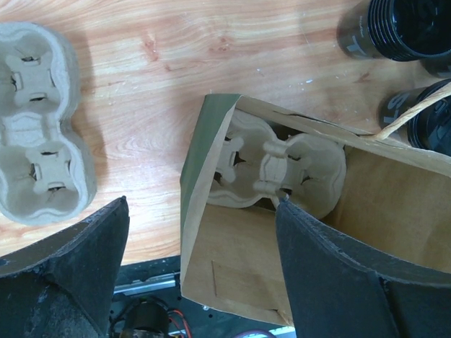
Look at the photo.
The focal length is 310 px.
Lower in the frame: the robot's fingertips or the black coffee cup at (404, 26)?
the robot's fingertips
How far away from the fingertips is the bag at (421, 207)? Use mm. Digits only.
218
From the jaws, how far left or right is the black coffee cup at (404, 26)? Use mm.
right: 228
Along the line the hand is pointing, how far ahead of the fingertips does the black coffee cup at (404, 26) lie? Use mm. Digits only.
268
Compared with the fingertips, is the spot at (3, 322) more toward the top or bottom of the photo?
bottom
